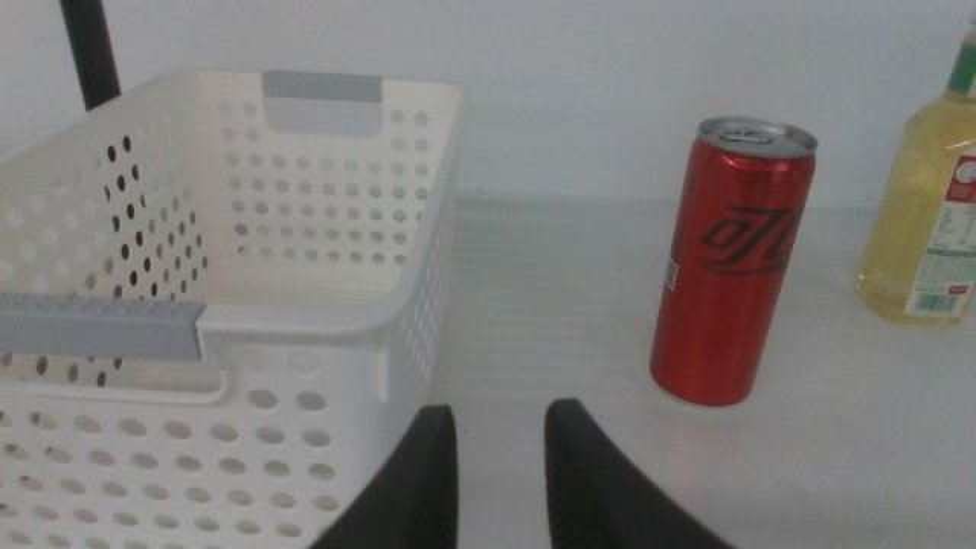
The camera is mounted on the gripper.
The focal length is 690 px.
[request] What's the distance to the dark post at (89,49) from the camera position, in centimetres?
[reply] 39 centimetres
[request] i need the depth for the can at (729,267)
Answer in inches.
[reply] 13 inches
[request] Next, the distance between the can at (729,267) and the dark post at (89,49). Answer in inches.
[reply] 15 inches
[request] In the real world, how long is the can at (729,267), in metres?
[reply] 0.15 metres
